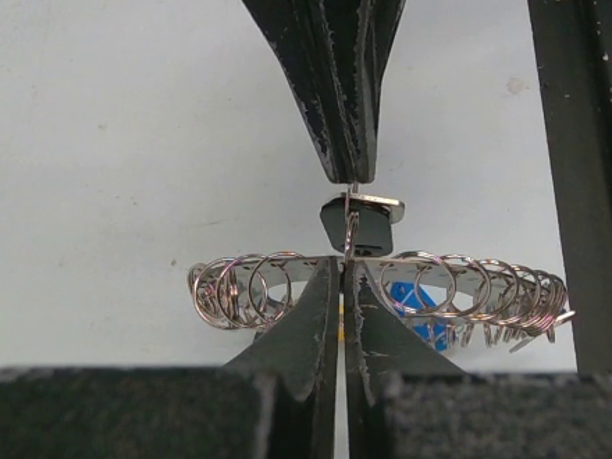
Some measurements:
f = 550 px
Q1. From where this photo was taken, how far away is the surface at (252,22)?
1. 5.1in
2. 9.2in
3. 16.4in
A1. 3

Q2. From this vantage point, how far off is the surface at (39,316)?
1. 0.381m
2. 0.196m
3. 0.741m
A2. 1

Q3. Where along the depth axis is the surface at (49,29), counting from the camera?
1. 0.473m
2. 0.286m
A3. 1

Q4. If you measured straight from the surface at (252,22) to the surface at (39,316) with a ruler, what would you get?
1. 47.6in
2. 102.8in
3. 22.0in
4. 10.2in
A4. 4

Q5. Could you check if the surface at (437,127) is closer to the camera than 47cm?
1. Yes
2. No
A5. 1

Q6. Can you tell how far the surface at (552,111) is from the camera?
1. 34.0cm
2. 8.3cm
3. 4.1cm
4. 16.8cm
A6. 1

